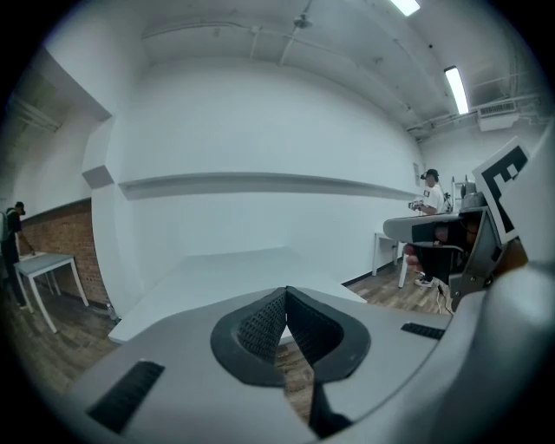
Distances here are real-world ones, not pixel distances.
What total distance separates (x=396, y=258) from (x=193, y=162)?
3616 millimetres

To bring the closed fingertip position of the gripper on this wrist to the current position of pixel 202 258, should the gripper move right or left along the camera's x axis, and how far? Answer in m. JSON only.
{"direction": "left", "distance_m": 0.728}

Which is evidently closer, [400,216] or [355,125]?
[355,125]

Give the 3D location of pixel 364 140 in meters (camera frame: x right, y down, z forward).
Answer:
(1.221, -1.209, 1.586)

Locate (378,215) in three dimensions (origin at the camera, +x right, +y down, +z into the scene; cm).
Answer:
(164.0, -10.9, 195.7)

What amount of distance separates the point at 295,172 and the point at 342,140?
855 mm

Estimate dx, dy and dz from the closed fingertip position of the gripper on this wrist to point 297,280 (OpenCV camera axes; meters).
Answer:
(0.078, 0.277, 0.589)

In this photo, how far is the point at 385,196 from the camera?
2.010m

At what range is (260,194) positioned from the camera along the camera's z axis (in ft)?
4.304

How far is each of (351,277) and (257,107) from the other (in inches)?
100.89

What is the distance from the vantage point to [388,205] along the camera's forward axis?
2052 millimetres

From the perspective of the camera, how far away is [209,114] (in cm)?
94.8

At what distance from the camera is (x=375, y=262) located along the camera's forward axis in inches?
77.72

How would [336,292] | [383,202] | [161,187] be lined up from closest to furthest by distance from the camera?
[336,292] < [161,187] < [383,202]

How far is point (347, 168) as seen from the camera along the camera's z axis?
4.859ft

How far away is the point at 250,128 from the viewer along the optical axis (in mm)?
1086

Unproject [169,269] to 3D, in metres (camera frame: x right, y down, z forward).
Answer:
(-1.150, 0.484, 1.049)

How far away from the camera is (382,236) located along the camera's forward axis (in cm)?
180.4

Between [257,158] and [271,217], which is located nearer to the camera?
[257,158]

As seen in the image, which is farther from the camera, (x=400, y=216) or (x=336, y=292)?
(x=400, y=216)

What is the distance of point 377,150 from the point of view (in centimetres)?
169.6

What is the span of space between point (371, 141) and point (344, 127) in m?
0.595

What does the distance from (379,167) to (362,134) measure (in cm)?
57.3

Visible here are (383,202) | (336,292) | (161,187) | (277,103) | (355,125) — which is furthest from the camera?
(383,202)

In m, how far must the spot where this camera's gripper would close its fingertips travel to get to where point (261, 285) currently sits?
0.633

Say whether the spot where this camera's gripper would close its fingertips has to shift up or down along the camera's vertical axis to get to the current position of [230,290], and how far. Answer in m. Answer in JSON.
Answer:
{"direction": "down", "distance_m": 0.299}

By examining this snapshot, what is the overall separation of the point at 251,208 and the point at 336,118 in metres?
1.606
